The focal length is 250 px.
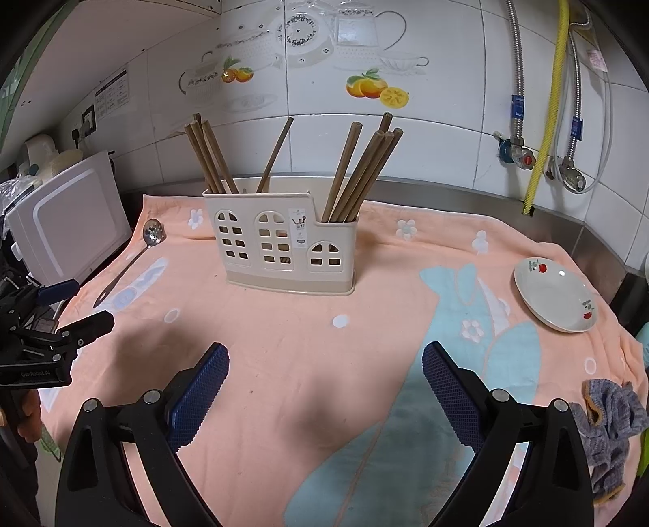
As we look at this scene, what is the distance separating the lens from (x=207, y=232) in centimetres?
46.5

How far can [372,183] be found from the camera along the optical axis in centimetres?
21.4

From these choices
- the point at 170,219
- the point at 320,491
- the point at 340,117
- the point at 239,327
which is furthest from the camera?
the point at 170,219

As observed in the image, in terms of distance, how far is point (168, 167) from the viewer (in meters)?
0.452

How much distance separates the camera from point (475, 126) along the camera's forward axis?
0.991 ft

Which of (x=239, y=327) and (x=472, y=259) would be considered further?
(x=472, y=259)

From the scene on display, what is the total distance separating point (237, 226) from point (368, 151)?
0.611 ft

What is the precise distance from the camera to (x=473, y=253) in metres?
0.398

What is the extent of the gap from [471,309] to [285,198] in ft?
0.936

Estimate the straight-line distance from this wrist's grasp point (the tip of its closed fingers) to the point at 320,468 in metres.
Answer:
0.132

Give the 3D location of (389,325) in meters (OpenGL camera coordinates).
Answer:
(0.080, -0.061, -0.293)

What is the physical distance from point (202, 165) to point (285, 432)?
28.6cm

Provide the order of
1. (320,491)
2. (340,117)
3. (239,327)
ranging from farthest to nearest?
1. (340,117)
2. (239,327)
3. (320,491)

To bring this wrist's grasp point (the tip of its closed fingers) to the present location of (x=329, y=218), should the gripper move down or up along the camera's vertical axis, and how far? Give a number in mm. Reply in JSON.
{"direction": "up", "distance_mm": 100}

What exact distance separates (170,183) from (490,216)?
660mm

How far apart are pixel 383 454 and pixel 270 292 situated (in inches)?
9.84

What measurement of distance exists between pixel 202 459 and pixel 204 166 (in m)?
0.300

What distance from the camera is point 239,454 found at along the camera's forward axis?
0.563ft

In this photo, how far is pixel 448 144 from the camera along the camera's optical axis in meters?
0.335

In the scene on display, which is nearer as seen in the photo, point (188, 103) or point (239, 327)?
point (239, 327)

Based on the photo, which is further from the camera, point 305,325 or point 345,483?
point 305,325

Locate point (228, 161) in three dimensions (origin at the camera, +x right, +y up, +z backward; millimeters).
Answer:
(-186, 225, -428)

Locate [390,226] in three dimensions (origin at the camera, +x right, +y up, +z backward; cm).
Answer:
(11.5, 8.7, -41.7)

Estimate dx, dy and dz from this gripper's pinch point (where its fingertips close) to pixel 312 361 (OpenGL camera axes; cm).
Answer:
(-1.3, -5.5, -12.7)

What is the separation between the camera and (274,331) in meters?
0.288

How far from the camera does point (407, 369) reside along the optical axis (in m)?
0.243

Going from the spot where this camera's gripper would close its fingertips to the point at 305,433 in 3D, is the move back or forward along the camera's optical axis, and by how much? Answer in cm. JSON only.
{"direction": "forward", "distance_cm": 6.3}
